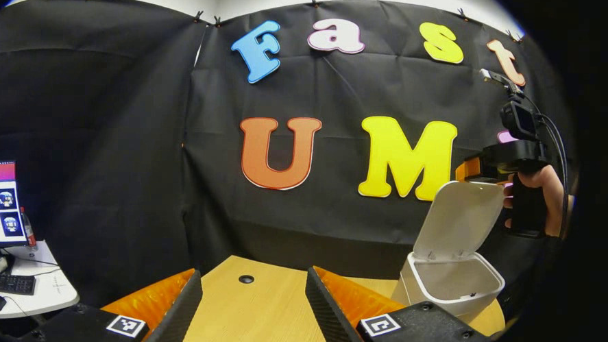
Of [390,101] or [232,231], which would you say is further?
[232,231]

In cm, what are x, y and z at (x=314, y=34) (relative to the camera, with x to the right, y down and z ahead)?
(8.5, -67.6, 78.2)

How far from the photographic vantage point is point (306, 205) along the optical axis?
2.489 ft

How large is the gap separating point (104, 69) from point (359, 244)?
114.1 centimetres

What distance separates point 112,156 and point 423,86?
111.6 centimetres

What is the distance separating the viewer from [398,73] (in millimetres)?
694

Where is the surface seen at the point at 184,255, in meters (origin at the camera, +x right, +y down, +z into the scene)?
(-0.491, 0.414, 0.752)

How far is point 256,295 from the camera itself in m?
0.517

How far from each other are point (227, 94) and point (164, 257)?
0.810 meters

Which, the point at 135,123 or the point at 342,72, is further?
the point at 342,72

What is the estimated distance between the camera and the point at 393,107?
27.42 inches

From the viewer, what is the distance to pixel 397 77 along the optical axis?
2.282 ft

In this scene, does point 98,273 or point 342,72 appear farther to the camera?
point 342,72

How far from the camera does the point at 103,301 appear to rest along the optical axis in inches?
14.35

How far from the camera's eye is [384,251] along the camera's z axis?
694 mm

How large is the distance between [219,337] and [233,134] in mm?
774

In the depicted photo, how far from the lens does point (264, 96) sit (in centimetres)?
81.3

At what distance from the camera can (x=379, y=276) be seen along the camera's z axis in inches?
27.69

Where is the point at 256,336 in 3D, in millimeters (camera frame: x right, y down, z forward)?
(-81, 429, 350)

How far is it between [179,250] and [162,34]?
1.085m

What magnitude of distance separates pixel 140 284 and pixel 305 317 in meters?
0.614
